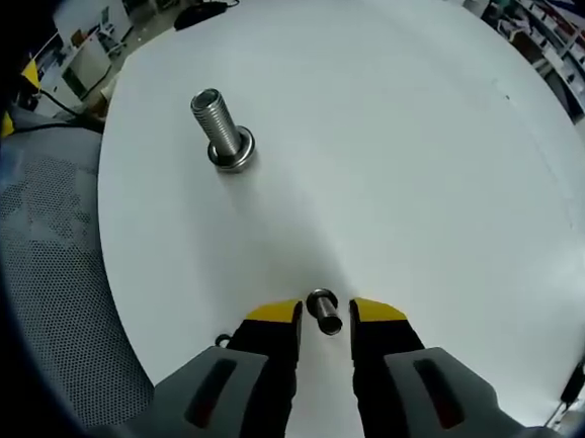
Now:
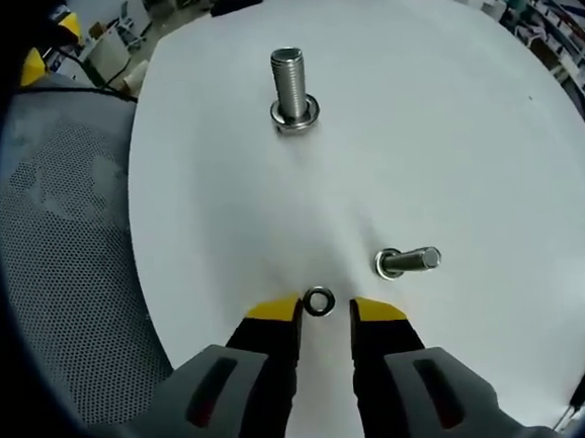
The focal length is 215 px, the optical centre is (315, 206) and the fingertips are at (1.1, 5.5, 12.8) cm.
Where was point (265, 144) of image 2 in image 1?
[210, 180]
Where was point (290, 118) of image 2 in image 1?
[227, 157]
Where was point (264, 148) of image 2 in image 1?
[207, 186]
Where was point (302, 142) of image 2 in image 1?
[241, 178]
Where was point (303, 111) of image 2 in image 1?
[238, 148]
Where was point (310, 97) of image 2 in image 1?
[245, 129]
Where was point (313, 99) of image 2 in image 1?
[248, 131]
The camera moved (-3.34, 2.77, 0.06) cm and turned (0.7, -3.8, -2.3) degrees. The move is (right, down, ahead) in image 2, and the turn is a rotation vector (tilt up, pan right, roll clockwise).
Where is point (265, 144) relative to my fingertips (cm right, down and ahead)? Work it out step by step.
Same point in image 1: (210, 180)
Lens distortion: too large to triangulate
Depth ≈ 15.8 cm
Right of the camera ≈ -3.9 cm
Down from the camera ≈ -4.8 cm
Offset = (right, down, depth) - fingertips = (-3.9, -4.8, 15.8) - (1.1, 5.5, 12.8) = (-5.0, -10.3, 3.0) cm
If I closed now, would that point be between the fingertips? no
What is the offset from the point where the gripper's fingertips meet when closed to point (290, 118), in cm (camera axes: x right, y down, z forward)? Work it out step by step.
Same point in image 1: (227, 157)
Lens distortion: too large to triangulate
Depth ≈ 14.4 cm
Right of the camera ≈ -1.8 cm
Down from the camera ≈ -6.3 cm
Offset = (right, down, depth) - fingertips = (-1.8, -6.3, 14.4) - (1.1, 5.5, 12.8) = (-2.9, -11.8, 1.6) cm
If I closed now, would that point be between the fingertips? no
